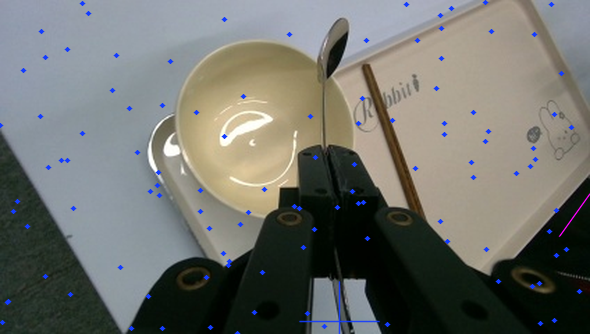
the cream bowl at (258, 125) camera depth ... 25.3 centimeters.
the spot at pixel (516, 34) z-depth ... 41.2 centimeters.
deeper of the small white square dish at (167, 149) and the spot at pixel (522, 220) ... The spot at pixel (522, 220).
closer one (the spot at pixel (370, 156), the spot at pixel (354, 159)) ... The spot at pixel (354, 159).
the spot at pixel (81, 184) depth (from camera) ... 21.4 centimeters.
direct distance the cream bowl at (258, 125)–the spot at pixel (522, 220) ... 33.6 centimeters.
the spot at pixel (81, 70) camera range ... 22.5 centimeters.
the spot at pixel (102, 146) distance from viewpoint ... 22.2 centimeters.
